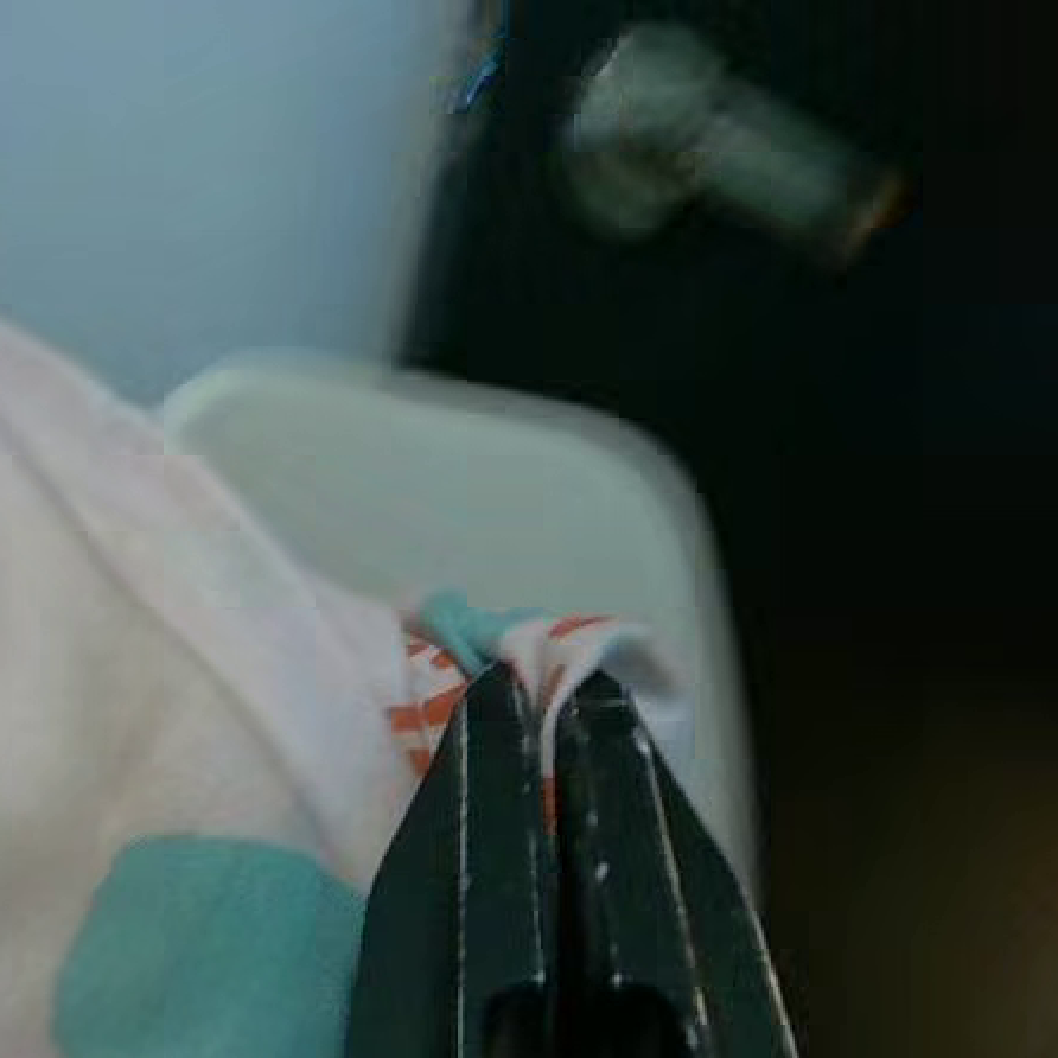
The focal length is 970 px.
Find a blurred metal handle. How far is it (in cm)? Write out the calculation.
Position in the image: (715, 131)
Edge pixels: (578, 84), (844, 267)
Apparent size = √((844 − 578)² + (267 − 84)²) = 323 px
Real size ≈ 14.6 cm
Distance = focal length × real size ÷ apparent size = 970 × 14.6 ÷ 323 = 43.8 cm
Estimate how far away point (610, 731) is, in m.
0.09
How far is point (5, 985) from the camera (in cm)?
7.8
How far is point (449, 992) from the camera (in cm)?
6.5
